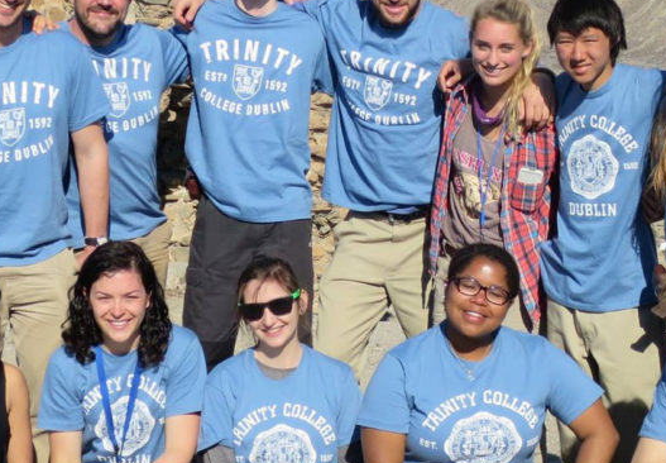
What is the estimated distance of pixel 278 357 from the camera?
4.53 m

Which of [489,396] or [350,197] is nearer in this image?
[489,396]

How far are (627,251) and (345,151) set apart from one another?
129cm

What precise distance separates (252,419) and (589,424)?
1217 millimetres

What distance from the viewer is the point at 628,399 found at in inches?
187

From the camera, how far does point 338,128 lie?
5.32m

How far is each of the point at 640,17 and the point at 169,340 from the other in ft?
177

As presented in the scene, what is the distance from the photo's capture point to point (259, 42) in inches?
207

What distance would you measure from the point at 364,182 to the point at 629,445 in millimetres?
1523

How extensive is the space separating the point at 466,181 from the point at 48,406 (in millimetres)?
1810

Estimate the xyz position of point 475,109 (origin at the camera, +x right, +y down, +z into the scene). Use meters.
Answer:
(0.57, -0.48, 4.90)

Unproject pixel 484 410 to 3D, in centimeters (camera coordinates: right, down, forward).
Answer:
(54, 64, 436)

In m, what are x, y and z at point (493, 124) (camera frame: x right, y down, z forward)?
(0.63, -0.42, 4.83)

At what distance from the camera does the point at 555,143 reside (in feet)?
15.6

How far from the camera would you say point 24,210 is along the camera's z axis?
4.85 m

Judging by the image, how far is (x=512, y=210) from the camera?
15.7ft

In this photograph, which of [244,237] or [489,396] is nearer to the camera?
[489,396]

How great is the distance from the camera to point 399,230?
5.20m

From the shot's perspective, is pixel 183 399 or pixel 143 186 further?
pixel 143 186

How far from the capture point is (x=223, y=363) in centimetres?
461

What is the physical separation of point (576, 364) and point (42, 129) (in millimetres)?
2235
